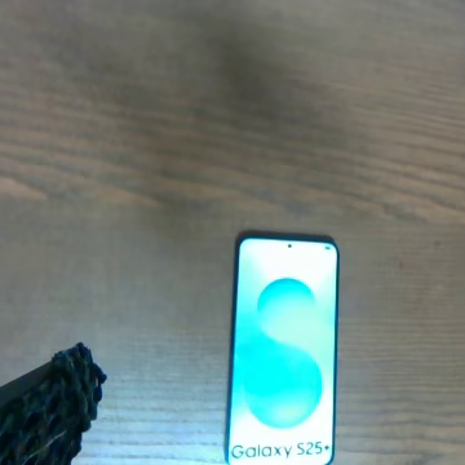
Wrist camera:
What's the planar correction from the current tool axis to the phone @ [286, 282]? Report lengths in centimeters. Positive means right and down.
[-0.5, 9.0]
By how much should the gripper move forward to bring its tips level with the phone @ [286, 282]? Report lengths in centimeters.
18.1
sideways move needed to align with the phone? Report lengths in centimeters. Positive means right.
-0.5
